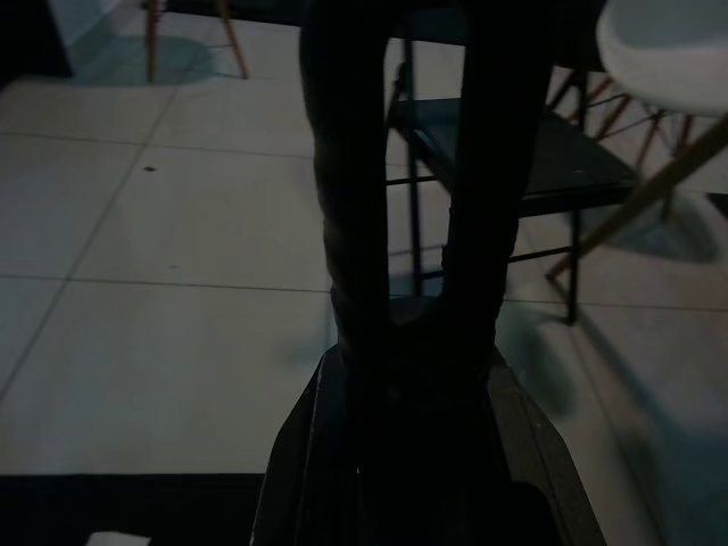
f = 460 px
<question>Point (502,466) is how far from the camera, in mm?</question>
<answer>68 mm.</answer>
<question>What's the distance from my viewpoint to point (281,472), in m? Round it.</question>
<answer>0.06 m.</answer>
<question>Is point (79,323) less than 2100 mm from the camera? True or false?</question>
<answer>True.</answer>
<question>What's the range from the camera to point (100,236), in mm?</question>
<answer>1063 mm.</answer>
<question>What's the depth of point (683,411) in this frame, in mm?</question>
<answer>898 mm.</answer>
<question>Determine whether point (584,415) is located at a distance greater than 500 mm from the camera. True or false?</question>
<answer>True.</answer>
